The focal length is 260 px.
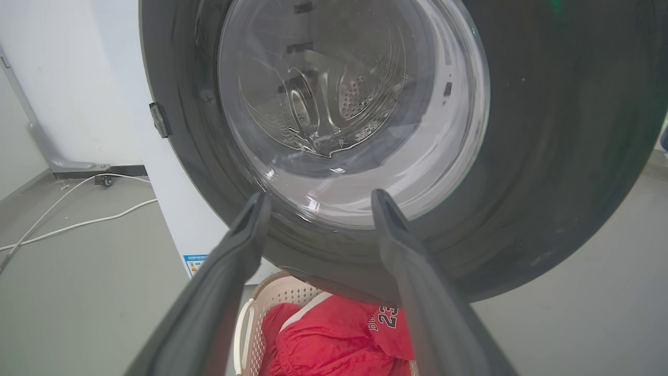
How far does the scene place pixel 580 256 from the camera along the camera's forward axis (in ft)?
2.462

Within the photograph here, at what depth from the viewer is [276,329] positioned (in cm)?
47.9

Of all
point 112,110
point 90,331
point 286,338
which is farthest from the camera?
point 112,110

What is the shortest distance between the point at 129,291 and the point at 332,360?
0.539m

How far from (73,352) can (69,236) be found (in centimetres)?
42.6

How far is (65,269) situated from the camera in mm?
658

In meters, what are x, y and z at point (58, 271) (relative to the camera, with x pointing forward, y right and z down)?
(0.652, -0.730, 0.242)

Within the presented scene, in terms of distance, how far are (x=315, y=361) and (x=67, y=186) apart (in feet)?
3.931

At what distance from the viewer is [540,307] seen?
613 mm

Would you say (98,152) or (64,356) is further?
(98,152)

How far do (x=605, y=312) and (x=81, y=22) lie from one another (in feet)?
5.426

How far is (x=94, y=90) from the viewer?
0.841 meters

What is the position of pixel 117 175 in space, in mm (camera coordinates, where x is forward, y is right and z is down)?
(1015, -862, -21)

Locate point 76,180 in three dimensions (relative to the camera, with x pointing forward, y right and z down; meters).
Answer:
(0.992, -1.021, -0.002)

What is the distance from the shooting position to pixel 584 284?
2.195 ft

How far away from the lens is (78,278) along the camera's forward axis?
0.641 m

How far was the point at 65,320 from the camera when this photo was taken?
544 millimetres

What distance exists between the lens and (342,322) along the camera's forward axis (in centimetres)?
44.7

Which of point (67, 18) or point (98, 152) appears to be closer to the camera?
point (67, 18)

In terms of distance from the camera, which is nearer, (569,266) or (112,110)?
(569,266)

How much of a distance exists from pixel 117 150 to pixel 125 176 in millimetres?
117

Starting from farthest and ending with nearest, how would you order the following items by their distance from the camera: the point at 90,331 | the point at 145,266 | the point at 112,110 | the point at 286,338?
the point at 112,110 → the point at 145,266 → the point at 90,331 → the point at 286,338

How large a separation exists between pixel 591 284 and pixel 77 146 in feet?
5.746
